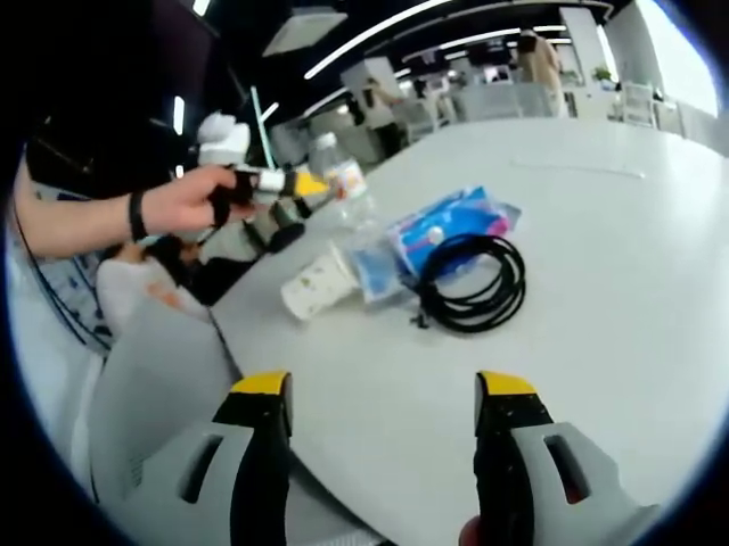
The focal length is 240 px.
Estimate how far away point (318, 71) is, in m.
2.93
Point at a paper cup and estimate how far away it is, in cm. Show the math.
Location: (319, 284)
Edges: (306, 269), (329, 306)
Apparent size = sqrt((329 - 306)^2 + (306 - 269)^2) = 44 px
Real size: about 5.0 cm
Distance = focal length * real size / apparent size = 240 * 5.0 / 44 = 27.3 cm
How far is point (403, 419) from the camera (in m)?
0.15
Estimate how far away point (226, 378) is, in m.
0.26
